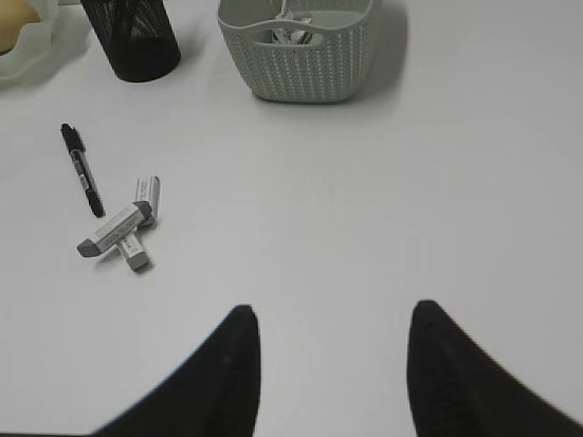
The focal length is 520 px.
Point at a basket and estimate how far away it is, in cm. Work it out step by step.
Pixel: (325, 69)
Edges: (230, 51), (374, 51)
Apparent span = 374 - 230 = 144 px
Actual span ≈ 13.9 cm
Distance = focal length · actual span / apparent span = 520 · 13.9 / 144 = 50.2 cm
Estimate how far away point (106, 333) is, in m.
0.38
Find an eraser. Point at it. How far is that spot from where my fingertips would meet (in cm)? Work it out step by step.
Where the fingertips would meet: at (335, 343), depth ≈ 12.1 cm
Eraser: at (138, 212), depth ≈ 42.7 cm
Ahead = object depth - fingertip depth = 42.7 - 12.1 = 30.6 cm
Right of the fingertips ≈ -16.5 cm
Down from the fingertips ≈ -4.4 cm
Straight-line distance = √(ahead² + right² + down²) = √(30.6² + (-16.5)² + (-4.4)²) = 35.0 cm
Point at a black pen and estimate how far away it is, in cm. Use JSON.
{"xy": [74, 143], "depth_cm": 51.2}
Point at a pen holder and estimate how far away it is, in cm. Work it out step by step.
Pixel: (132, 29)
Edges: (102, 45), (168, 21)
Apparent span = √((168 - 102)² + (45 - 21)²) = 70 px
Actual span ≈ 7.4 cm
Distance = focal length · actual span / apparent span = 520 · 7.4 / 70 = 55.0 cm
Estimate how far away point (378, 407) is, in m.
0.33
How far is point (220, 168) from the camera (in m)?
0.48
